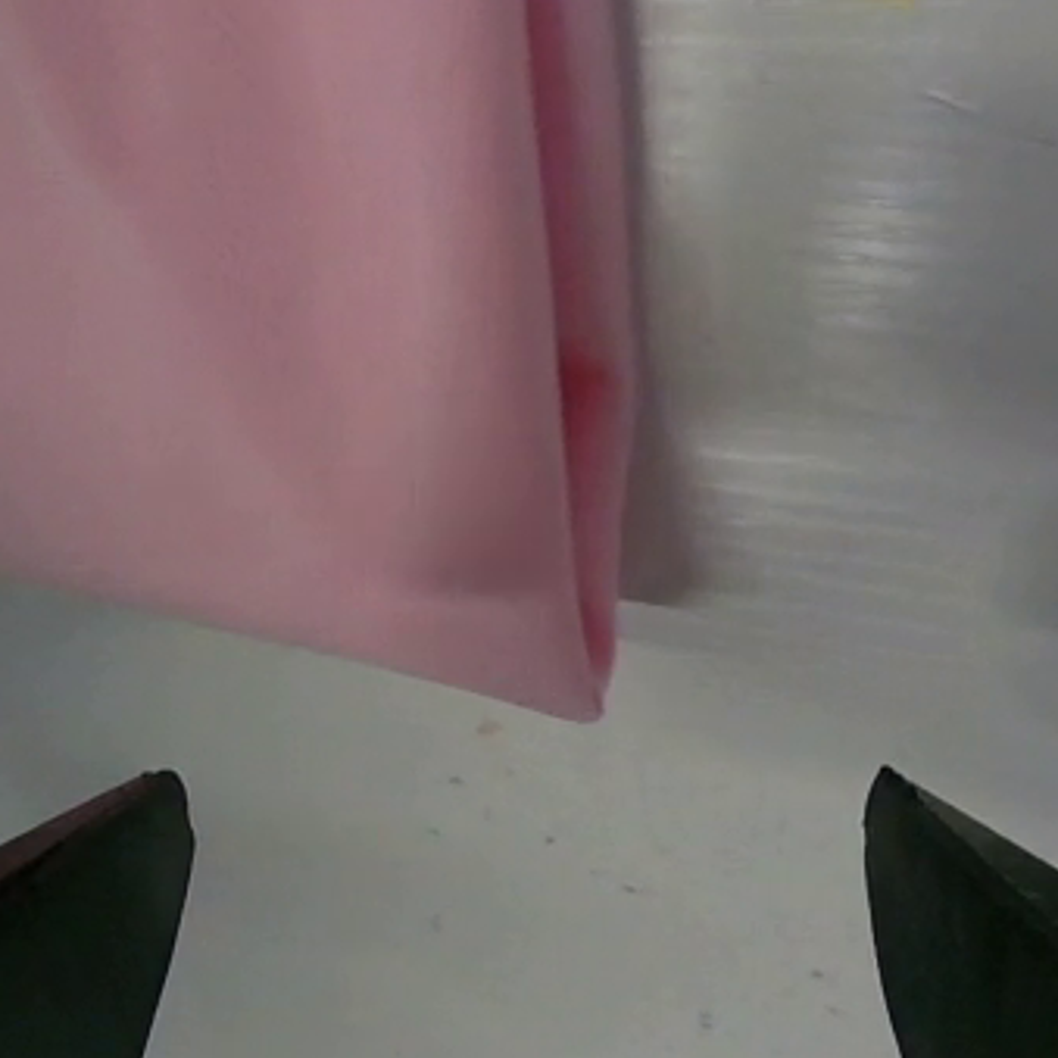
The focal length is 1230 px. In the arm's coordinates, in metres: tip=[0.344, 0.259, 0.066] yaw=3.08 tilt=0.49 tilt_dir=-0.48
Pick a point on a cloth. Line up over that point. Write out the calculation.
Cloth: at (148, 254)
Where the gripper would land: (678, 584)
Gap right in the picture ≈ -0.082 m
Gap up in the picture ≈ 0.040 m
Picture right, in the arm's axes = (cos(yaw), sin(yaw)) = (cos(3.08), sin(3.08)) = (-0.998, 0.062)
Picture up, in the arm's axes = (-sin(yaw), cos(yaw)) = (-0.062, -0.998)
Move = gap right · picture right + gap up · picture up = -0.082 · (-0.998, 0.062) + 0.040 · (-0.062, -0.998) = (0.079, -0.045) m
Target = tip + move = (0.344, 0.259) + (0.079, -0.045) = (0.423, 0.214) m
Length of the move = √(0.079² + (-0.045)²) = 0.091 m
Already lined up (within 0.02 m)? 0.091 ≥ 0.02, so no
